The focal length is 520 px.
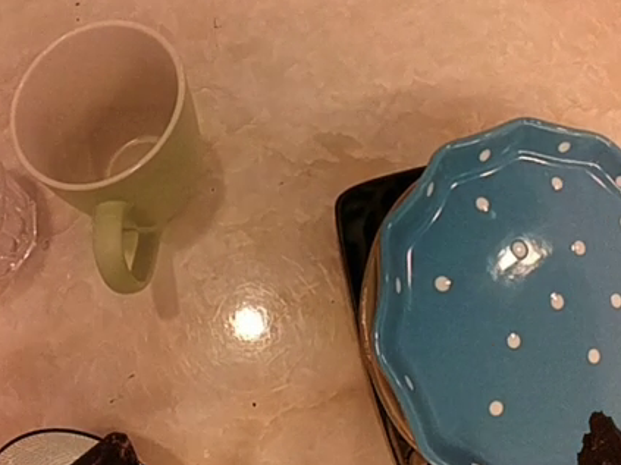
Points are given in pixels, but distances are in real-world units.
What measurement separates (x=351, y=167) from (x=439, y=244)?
0.294 ft

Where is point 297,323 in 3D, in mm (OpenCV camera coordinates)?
(-8, 50, 283)

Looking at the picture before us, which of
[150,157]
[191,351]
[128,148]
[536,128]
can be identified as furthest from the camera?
[128,148]

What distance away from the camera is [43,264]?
284 millimetres

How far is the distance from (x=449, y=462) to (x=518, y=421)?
44mm

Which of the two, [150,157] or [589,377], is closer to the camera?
[150,157]

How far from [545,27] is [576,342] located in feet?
0.805

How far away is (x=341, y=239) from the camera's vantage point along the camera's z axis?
0.873 ft

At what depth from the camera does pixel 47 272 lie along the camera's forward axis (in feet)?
0.928

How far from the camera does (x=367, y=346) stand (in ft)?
0.731

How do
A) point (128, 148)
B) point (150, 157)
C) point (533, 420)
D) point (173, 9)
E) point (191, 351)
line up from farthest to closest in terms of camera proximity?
point (173, 9), point (128, 148), point (191, 351), point (533, 420), point (150, 157)

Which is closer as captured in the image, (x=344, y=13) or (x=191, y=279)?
(x=191, y=279)

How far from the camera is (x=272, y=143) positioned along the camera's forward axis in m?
0.309

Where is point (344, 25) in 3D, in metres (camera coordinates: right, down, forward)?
(0.022, -0.141, 0.334)

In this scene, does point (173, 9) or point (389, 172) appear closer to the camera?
point (389, 172)

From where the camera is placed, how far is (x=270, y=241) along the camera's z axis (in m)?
0.294

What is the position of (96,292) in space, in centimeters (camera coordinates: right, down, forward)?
(-12.4, 3.5, 28.1)

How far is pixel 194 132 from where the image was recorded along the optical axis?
0.756ft

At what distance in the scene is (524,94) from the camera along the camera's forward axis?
12.91 inches

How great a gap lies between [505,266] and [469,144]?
6.2cm

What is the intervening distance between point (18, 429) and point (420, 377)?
0.230 metres

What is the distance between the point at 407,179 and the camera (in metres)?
0.280

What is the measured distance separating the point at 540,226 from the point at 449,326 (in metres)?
0.073
